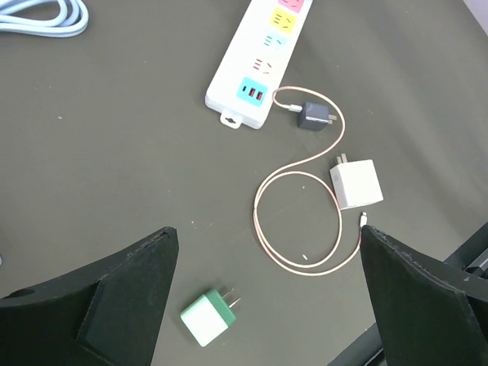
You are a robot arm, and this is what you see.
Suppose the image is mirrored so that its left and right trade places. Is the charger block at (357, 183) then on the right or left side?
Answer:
Left.
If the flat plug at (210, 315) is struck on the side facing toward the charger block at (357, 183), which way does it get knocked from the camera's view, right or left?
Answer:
Left.
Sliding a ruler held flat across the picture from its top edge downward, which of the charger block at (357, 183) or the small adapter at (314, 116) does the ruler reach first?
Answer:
The small adapter.
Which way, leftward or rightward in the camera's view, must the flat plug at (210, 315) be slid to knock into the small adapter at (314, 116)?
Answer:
Rightward.
